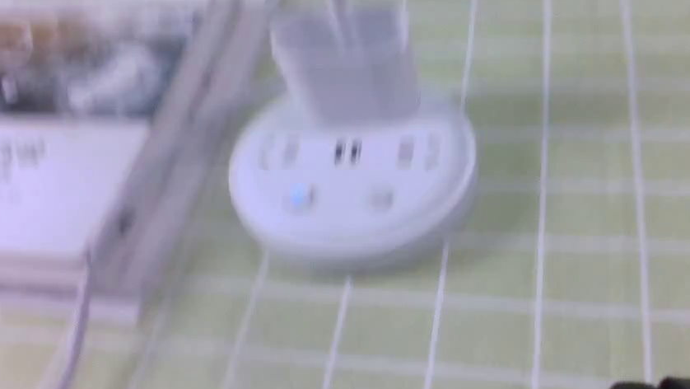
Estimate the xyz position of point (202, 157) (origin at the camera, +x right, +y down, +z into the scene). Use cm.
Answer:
(-8.7, -2.2, 46.5)

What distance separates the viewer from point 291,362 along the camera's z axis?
0.363 m

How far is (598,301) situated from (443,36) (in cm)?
22.5

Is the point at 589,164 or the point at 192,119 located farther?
the point at 192,119

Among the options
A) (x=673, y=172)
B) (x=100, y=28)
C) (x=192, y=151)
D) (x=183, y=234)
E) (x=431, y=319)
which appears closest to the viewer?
(x=431, y=319)

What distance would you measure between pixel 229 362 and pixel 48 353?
99 mm

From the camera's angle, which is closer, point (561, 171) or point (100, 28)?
point (561, 171)

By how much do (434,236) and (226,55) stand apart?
0.738ft

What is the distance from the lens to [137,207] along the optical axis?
0.417 metres

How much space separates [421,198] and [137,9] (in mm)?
267

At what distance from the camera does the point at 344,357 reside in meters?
0.359

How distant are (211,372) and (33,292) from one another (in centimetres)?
11.9

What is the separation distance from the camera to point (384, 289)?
0.379m

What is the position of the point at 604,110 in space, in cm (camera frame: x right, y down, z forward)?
(15.1, -4.9, 43.2)

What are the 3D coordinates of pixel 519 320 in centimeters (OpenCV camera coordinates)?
(8.4, 6.1, 35.4)

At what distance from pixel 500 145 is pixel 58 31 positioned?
31.0 cm

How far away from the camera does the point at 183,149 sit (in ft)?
1.524

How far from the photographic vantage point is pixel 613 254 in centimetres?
36.7

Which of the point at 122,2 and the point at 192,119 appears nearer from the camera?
the point at 192,119

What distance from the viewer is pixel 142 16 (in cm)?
51.9

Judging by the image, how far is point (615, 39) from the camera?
470mm

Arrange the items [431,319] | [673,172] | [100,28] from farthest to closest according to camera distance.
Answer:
[100,28] > [673,172] > [431,319]

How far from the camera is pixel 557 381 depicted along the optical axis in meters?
0.331
